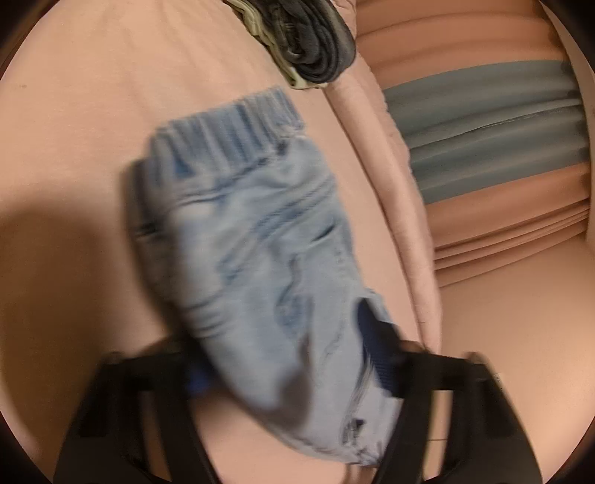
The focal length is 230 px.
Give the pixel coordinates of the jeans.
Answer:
(260,261)

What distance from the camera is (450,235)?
133.9cm

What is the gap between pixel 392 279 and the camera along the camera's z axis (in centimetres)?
50.0

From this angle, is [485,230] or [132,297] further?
[485,230]

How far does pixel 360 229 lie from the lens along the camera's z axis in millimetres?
378

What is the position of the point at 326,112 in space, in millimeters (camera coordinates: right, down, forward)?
(55, -266, 399)

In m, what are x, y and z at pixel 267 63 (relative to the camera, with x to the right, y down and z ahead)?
(-0.044, -0.262, 0.250)

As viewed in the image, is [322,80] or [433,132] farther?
[433,132]

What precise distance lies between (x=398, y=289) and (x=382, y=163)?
310 millimetres

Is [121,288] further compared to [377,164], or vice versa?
[377,164]

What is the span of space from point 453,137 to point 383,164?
0.94 metres

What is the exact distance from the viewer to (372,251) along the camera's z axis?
407mm

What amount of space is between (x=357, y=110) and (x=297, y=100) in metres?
0.20

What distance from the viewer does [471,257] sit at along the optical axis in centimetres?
131.3

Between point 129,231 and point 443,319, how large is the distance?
176.1 cm

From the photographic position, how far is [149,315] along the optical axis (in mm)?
83

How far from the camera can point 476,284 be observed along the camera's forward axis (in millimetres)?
1367

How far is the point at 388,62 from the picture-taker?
33.65 inches
